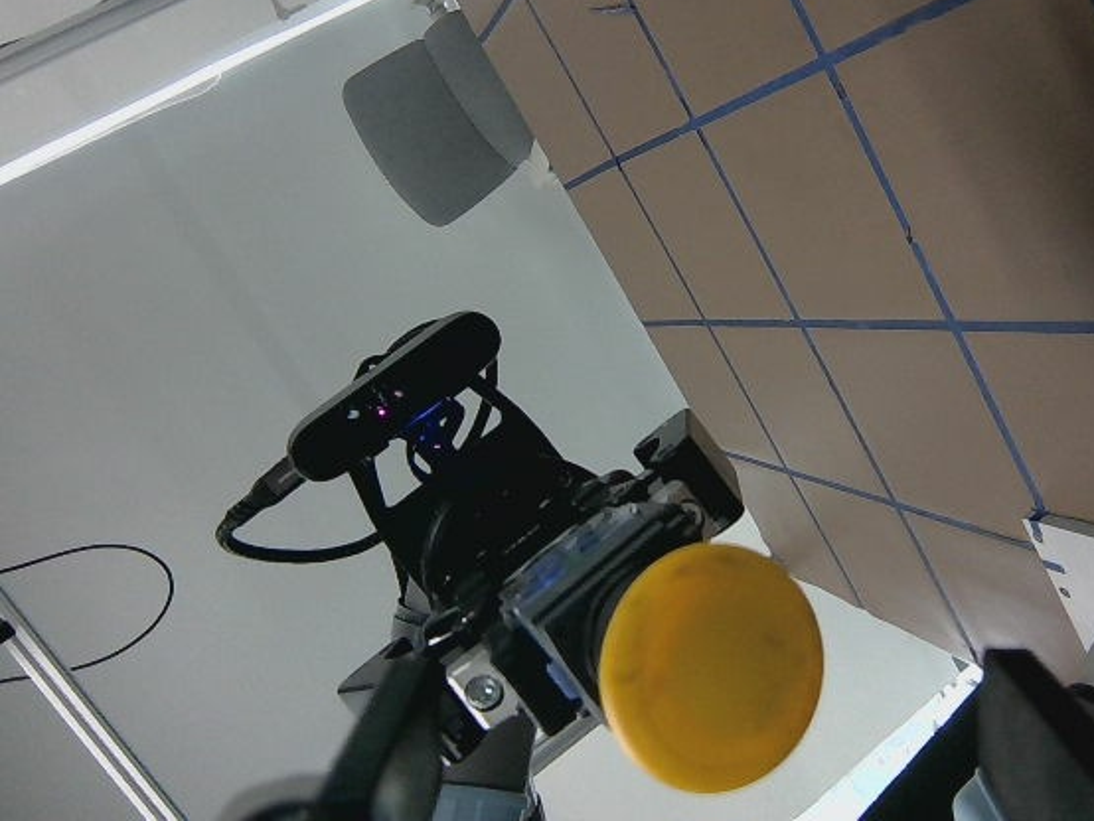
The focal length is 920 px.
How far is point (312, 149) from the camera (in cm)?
232.4
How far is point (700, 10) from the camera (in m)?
0.812
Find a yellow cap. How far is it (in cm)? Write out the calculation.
Location: (713, 658)
Endpoints: (672, 783), (750, 551)
Span in pixels = sqrt((750 - 672)^2 + (783 - 551)^2) = 245 px
Physical span ≈ 4.0 cm
Depth = focal length * physical span / span in pixels = 920 * 4.0 / 245 = 15.0 cm
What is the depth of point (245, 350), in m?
2.302
